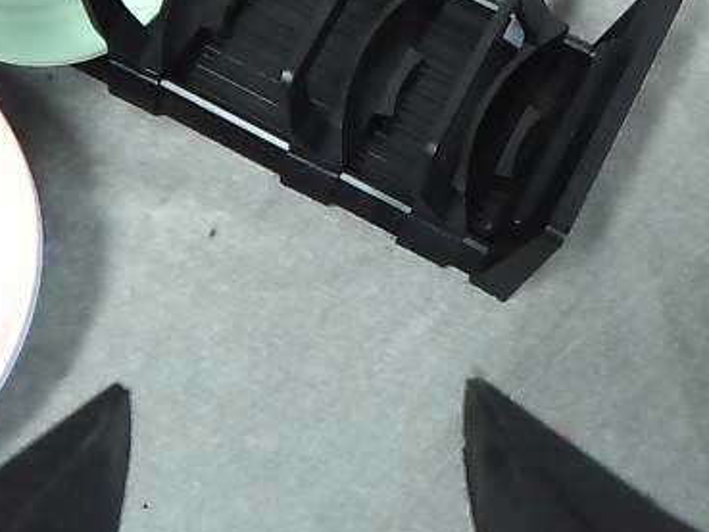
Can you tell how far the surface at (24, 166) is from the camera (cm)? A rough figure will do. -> 32
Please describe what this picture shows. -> A black slotted rack stands on a grey surface, with a pale green round item and a white round item partly visible at the left and two dark gripper fingers at the bottom.
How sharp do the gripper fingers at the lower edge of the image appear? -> Blurry and out of focus
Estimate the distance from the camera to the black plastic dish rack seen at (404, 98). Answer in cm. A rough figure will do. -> 33
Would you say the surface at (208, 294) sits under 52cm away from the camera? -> Yes
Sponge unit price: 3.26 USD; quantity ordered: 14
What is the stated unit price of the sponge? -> 3.26 USD
